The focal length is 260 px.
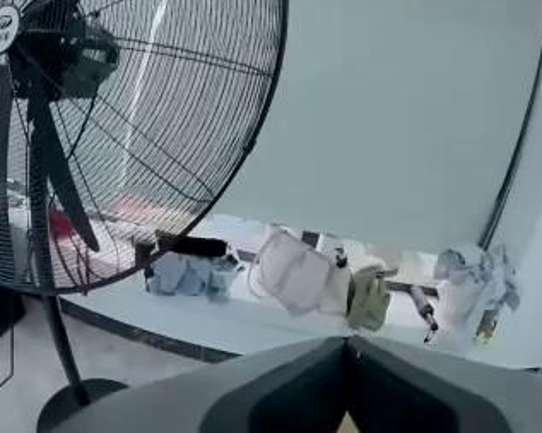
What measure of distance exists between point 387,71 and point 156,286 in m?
1.182

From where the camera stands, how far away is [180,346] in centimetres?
106.5

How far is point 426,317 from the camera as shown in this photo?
3.072 feet

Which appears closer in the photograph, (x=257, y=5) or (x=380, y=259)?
(x=257, y=5)

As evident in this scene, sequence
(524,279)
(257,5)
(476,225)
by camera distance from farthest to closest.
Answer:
(476,225)
(524,279)
(257,5)

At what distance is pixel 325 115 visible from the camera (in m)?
0.941

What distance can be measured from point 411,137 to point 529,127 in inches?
26.70

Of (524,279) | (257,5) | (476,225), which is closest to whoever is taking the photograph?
(257,5)

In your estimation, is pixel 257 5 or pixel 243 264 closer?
pixel 257 5

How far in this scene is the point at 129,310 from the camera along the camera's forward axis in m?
1.038

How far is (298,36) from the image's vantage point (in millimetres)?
868

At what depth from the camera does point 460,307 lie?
0.841 metres

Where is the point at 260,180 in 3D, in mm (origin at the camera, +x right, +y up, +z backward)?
(-43, 142, -1035)

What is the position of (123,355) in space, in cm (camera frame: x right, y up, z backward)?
(-64.9, -57.4, -101.7)

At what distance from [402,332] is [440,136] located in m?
0.856

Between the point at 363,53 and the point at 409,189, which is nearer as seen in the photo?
the point at 363,53

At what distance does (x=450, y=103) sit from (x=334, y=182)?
2.027 ft

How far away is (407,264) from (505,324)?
605 mm

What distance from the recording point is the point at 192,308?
3.246ft

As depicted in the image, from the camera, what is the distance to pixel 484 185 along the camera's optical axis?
943 millimetres

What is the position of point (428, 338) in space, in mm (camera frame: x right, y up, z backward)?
(617, -513, -868)

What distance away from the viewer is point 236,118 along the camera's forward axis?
37.5 cm

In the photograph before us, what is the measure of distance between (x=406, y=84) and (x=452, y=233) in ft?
2.382
